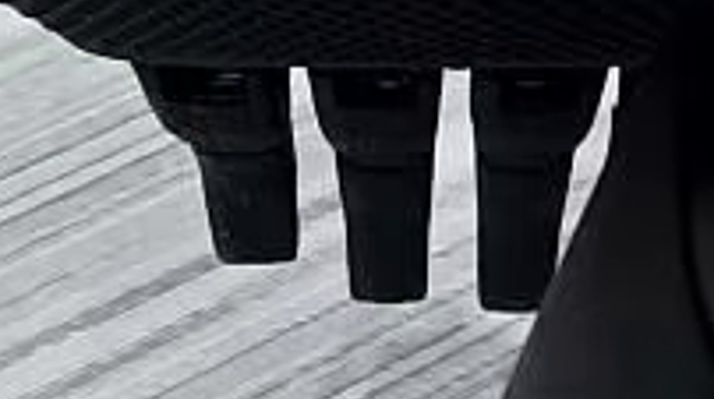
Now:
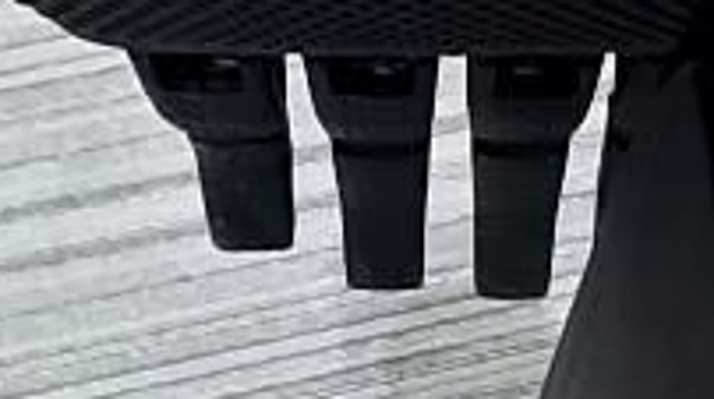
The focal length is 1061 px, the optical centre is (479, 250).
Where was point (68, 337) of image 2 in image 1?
out of view
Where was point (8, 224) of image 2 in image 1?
out of view
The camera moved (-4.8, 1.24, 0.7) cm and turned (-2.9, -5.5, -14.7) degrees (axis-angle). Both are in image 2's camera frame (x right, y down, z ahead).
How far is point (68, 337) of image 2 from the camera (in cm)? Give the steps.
Match in image 1: out of view, so can't triangulate
Depth ≈ 54.6 cm
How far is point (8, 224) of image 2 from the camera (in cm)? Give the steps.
Match in image 1: out of view, so can't triangulate
Depth ≈ 55.6 cm
